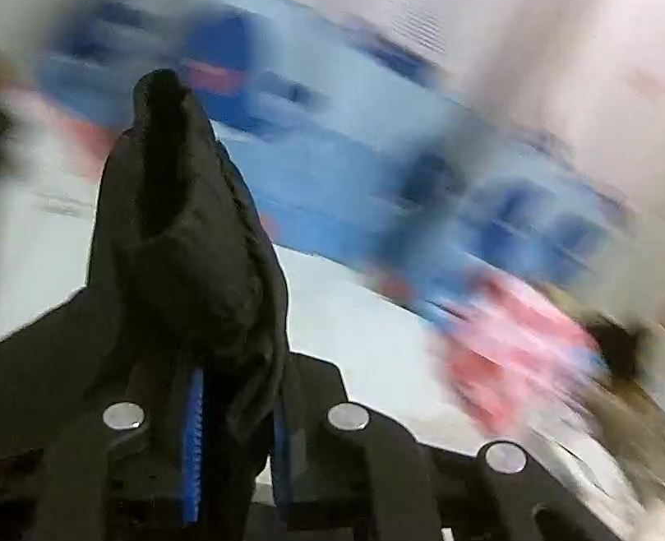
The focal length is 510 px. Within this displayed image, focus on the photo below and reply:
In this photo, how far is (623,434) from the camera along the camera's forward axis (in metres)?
1.03

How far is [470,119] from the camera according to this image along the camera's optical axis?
1.13 meters

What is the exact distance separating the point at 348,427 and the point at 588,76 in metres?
1.33

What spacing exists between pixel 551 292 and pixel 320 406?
154.4cm

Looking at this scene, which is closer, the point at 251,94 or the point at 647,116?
the point at 251,94

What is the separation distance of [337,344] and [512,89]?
709 mm

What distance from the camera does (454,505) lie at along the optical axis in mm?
75

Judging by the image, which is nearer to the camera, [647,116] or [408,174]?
[408,174]

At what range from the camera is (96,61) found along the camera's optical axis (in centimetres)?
81.5

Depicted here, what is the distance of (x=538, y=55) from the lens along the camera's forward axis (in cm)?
105.7

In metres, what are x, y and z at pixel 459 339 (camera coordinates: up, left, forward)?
(-0.144, -0.264, 1.014)

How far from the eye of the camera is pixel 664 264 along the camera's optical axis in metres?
1.59

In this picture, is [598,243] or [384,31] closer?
[384,31]

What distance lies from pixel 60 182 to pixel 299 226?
524 mm

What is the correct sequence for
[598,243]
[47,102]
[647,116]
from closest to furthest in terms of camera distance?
[47,102]
[647,116]
[598,243]

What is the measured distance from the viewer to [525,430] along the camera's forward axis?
1022 millimetres

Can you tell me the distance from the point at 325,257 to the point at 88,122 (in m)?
0.59

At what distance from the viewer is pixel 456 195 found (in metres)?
1.13

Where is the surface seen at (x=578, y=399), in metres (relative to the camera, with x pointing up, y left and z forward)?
(-0.340, -0.634, 1.157)

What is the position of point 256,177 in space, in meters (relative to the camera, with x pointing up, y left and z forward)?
(0.185, 0.149, 0.986)

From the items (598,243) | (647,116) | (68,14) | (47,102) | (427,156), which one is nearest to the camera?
(47,102)

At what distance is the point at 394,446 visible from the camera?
7.9cm

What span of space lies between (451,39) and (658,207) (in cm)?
122.5
